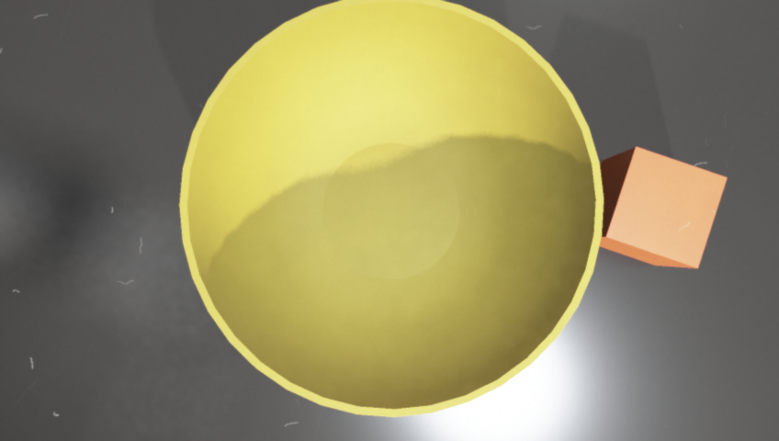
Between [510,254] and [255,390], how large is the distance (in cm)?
14.1

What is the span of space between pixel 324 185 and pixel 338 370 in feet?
0.299

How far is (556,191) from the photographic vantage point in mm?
261

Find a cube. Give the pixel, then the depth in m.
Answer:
(658, 208), 0.255 m

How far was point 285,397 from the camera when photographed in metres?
0.293

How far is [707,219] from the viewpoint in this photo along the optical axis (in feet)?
0.836

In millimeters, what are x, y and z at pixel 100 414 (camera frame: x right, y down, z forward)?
(-143, 96, 293)

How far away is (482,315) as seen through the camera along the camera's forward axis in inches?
10.68

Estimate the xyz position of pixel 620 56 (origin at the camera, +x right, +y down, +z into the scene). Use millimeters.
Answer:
(117, -83, 300)

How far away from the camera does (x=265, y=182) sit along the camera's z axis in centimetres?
27.8

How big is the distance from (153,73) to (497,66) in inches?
6.77

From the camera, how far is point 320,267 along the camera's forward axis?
28.9 centimetres

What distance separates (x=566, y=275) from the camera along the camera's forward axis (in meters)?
0.246

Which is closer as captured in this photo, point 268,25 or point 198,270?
point 198,270

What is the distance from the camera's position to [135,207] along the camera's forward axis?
0.297 metres

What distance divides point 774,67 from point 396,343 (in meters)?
0.236

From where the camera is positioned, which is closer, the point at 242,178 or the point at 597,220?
the point at 597,220
